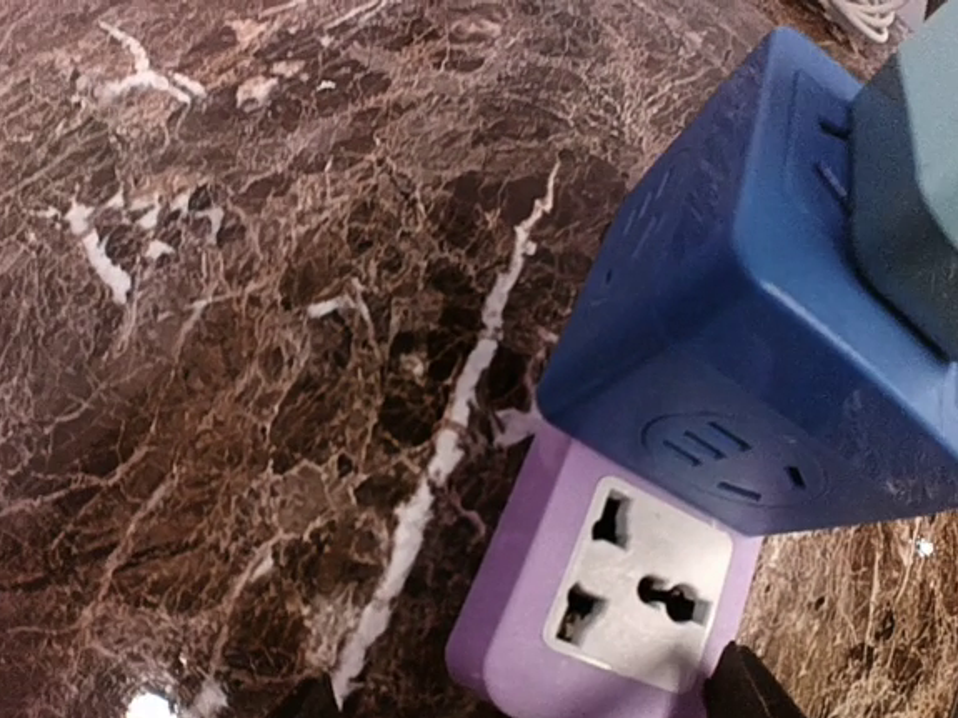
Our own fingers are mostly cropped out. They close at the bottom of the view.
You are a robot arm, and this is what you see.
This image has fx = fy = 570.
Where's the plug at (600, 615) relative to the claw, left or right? Looks like right.
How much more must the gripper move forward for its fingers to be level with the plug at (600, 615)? Around 0.4 inches forward.
